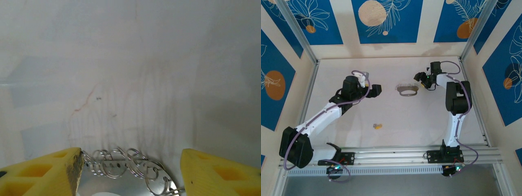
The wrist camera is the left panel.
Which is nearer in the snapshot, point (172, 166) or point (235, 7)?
point (235, 7)

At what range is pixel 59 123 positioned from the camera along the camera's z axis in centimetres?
20.8

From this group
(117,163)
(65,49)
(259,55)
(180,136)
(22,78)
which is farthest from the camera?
(22,78)

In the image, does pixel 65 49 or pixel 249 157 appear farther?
pixel 65 49

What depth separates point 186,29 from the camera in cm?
9.3

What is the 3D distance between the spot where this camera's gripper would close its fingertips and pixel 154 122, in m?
0.032

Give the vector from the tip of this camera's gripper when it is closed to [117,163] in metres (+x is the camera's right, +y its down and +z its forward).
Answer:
(-0.013, 0.027, 0.054)

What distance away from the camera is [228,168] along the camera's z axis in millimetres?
70

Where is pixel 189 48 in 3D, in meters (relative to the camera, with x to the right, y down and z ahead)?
(0.035, -0.029, 0.093)

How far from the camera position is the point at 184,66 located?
9.7 cm

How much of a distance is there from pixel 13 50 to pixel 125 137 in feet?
0.864

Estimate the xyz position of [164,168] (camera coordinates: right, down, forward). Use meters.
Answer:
(0.026, 0.051, 0.117)

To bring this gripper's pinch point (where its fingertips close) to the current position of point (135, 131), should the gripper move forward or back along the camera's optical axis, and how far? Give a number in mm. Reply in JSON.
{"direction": "forward", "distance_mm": 35}

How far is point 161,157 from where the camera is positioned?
117 millimetres

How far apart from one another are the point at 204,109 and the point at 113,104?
74 mm

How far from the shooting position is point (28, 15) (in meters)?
0.216

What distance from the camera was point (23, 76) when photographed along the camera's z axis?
26.1 cm

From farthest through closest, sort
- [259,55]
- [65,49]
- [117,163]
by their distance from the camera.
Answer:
[65,49] > [117,163] > [259,55]

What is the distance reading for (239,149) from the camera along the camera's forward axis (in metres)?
0.085

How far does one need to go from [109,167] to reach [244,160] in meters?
0.115

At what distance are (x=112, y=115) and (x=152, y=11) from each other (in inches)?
3.44

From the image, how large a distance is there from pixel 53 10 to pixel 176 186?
209 millimetres

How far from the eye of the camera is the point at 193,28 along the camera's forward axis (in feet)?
0.297

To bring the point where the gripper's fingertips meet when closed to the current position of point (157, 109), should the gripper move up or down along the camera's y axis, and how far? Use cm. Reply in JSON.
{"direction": "up", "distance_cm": 2.5}

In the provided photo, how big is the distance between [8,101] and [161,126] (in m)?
0.362

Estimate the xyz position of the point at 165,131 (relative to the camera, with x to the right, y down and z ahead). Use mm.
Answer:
(25, 23, 112)

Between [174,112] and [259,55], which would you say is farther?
[174,112]
